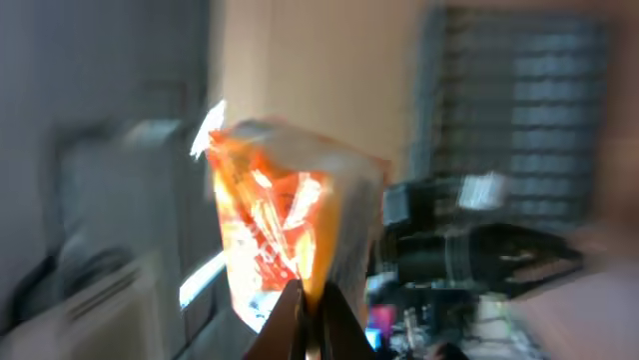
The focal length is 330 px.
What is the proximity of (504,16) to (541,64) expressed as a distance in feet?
0.307

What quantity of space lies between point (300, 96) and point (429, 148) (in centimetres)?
35.5

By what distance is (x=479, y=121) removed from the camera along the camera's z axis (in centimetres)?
50.9

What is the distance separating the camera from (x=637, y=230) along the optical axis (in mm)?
411

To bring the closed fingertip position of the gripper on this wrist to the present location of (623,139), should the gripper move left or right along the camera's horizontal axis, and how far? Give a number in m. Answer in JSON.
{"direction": "right", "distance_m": 0.418}

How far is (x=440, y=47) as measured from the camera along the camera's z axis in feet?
1.662

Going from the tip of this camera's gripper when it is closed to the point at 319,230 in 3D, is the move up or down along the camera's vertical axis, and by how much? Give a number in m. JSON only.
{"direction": "up", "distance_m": 0.021}

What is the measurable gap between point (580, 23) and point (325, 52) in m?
0.461

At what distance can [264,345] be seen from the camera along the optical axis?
6.2cm

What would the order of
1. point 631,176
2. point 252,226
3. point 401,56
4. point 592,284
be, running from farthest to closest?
point 401,56, point 592,284, point 631,176, point 252,226

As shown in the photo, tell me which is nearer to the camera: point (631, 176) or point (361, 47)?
point (631, 176)

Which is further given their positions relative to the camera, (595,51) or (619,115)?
(595,51)

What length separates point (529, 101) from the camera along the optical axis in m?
0.498

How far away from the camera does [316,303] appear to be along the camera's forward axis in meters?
0.085

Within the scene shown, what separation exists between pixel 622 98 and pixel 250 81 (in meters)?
0.668

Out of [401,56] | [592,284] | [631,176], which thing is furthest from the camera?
[401,56]

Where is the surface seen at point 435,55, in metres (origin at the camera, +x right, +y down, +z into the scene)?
(0.188, -0.194, 0.508)

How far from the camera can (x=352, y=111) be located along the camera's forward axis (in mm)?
757

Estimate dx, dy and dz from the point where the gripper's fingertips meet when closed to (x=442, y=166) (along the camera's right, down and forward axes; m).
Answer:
(0.205, -0.055, 0.430)

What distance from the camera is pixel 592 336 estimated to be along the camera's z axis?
1.585ft

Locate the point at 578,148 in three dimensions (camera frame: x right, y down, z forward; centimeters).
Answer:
(41.1, -4.7, 50.3)

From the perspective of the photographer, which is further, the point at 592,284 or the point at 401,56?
the point at 401,56

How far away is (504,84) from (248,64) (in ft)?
1.744

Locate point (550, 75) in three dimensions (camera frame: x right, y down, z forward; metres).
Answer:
(0.359, -0.158, 0.493)

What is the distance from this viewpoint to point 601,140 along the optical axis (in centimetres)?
47.9

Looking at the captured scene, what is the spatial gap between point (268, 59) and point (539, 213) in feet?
2.042

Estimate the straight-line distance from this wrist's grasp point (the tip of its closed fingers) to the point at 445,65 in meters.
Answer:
0.510
